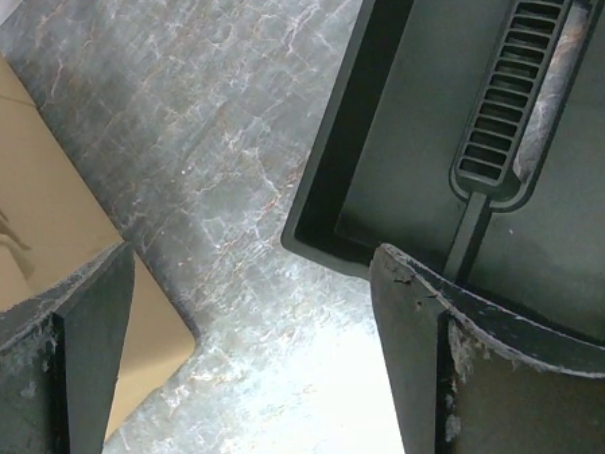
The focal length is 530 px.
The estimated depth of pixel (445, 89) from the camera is 35 cm.
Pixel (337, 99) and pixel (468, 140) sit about 9 cm from each other.
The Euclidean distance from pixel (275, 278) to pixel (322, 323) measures 5 cm.
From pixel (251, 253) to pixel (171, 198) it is 9 cm.
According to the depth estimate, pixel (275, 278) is 40 cm from the camera.
